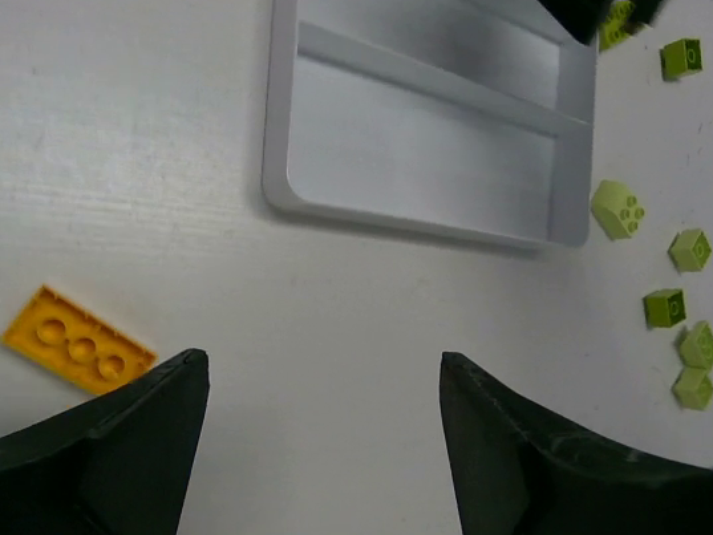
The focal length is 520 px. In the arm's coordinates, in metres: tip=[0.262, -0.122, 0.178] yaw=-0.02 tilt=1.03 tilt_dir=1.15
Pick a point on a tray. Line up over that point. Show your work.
Tray: at (432, 102)
Where the gripper would land: (172, 339)
Gap right in the picture ≈ 0.178 m
Gap up in the picture ≈ 0.166 m
Picture right, in the arm's axes = (cos(yaw), sin(yaw)) = (cos(-0.02), sin(-0.02)) = (1.000, -0.020)
Picture up, in the arm's axes = (-sin(yaw), cos(yaw)) = (0.020, 1.000)
Move = gap right * picture right + gap up * picture up = 0.178 * (1.000, -0.020) + 0.166 * (0.020, 1.000) = (0.181, 0.162) m
Goal = tip + move = (0.262, -0.122) + (0.181, 0.162) = (0.443, 0.040) m
Length of the move = sqrt(0.181^2 + 0.162^2) = 0.243 m
Lined up before moving (within 0.02 m)? 0.243 >= 0.02, so no
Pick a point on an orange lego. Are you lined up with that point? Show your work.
Orange lego: at (53, 332)
Where the gripper would land: (172, 339)
Gap right in the picture ≈ -0.059 m
Gap up in the picture ≈ 0.005 m
Picture right, in the arm's axes = (cos(yaw), sin(yaw)) = (cos(-0.02), sin(-0.02)) = (1.000, -0.020)
Picture up, in the arm's axes = (-sin(yaw), cos(yaw)) = (0.020, 1.000)
Move = gap right * picture right + gap up * picture up = -0.059 * (1.000, -0.020) + 0.005 * (0.020, 1.000) = (-0.059, 0.006) m
Goal = tip + move = (0.262, -0.122) + (-0.059, 0.006) = (0.203, -0.116) m
Length of the move = sqrt((-0.059)^2 + 0.006^2) = 0.059 m
Lined up (within 0.02 m)? 0.059 >= 0.02, so no
